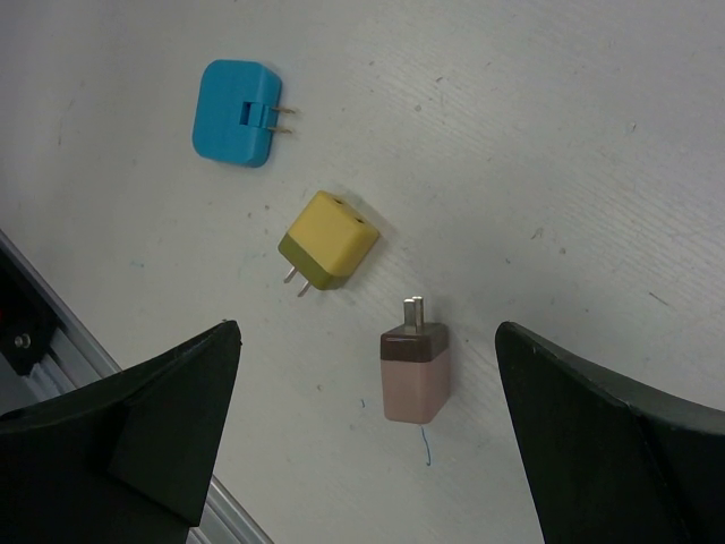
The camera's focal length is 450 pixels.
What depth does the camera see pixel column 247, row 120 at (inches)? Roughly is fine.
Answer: approx. 11 inches
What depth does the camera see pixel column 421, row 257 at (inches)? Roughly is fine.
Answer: approx. 10 inches
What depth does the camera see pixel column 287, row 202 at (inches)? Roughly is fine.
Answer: approx. 11 inches
